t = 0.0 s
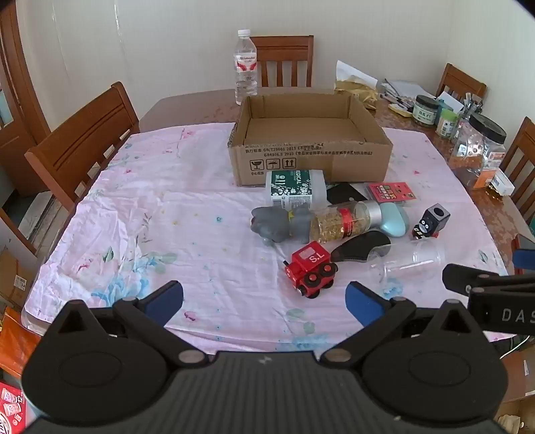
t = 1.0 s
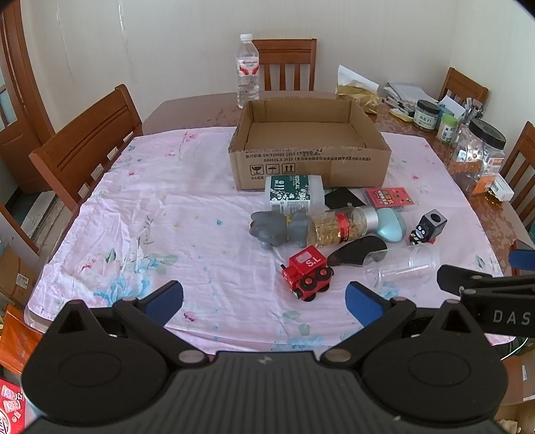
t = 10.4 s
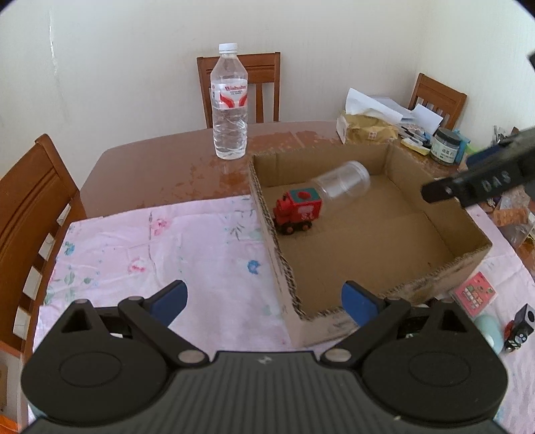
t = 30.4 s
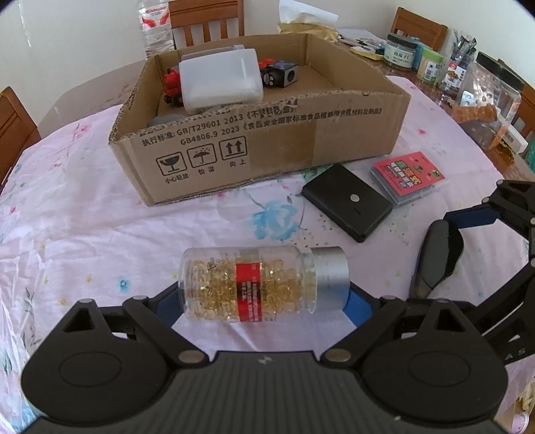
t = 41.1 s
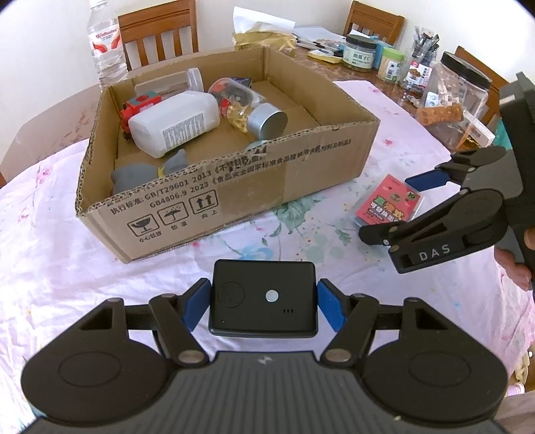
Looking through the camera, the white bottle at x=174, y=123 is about 21.4 cm away.
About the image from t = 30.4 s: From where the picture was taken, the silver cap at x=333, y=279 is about 12.1 cm away.
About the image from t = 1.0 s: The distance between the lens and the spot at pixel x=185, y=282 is 29.3 cm.
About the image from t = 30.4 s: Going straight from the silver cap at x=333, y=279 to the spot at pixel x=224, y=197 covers 12.1 cm.
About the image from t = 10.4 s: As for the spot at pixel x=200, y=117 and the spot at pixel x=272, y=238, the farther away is the spot at pixel x=200, y=117.
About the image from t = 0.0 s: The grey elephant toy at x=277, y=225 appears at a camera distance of 29.0 cm.
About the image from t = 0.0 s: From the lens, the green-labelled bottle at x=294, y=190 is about 32.4 cm away.
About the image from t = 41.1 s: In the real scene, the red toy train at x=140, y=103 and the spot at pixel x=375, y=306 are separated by 28.2 cm, point to point.
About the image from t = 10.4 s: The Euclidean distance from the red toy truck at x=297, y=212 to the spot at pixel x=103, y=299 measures 24.9 cm.
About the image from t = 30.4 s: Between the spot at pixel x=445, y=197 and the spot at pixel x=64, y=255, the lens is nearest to the spot at pixel x=64, y=255.
